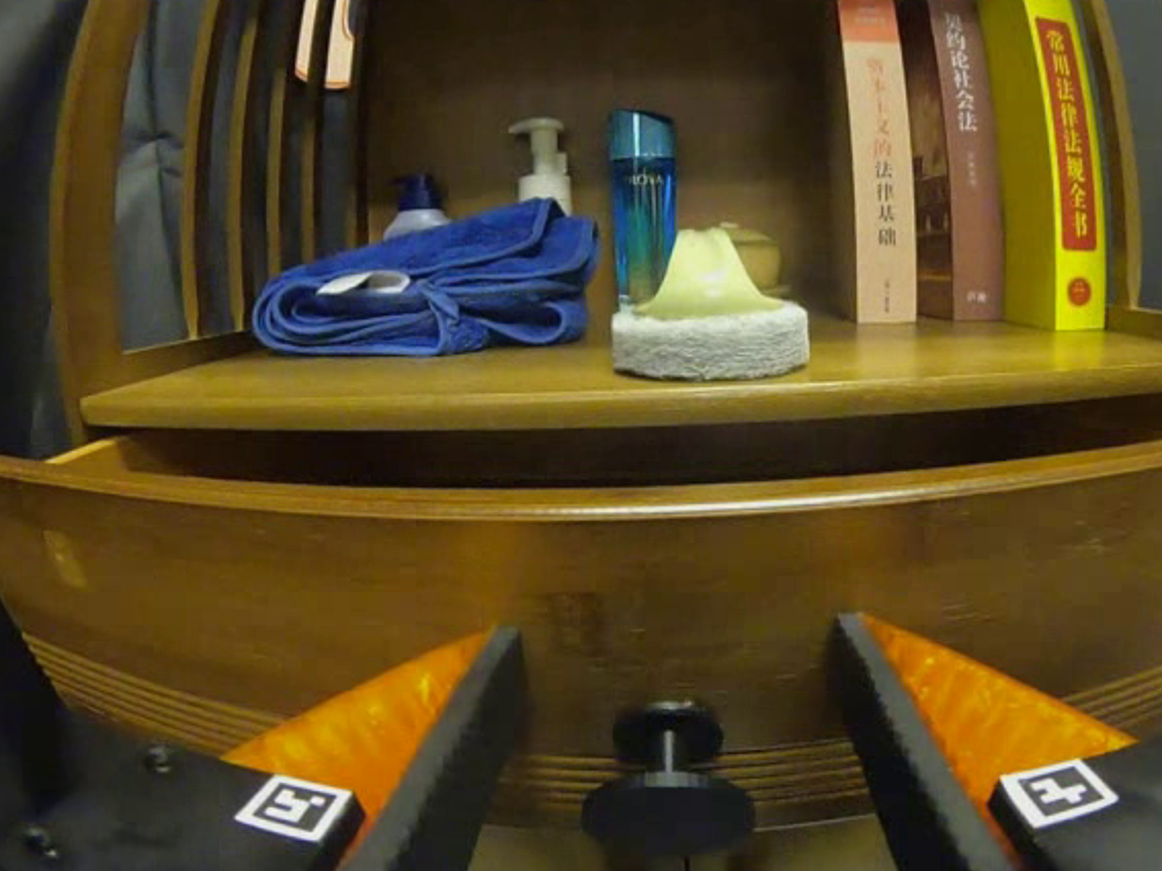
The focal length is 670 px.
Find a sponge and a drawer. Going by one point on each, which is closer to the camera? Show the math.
Sponge: at (710, 337), depth ≈ 25.6 cm
Drawer: at (669, 593), depth ≈ 14.9 cm
Compare the depths: 14.9 < 25.6
Answer: drawer
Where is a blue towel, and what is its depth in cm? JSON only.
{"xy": [431, 283], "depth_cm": 34.2}
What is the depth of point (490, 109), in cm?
60.0
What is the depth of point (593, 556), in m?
0.148
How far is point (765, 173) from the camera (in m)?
0.619
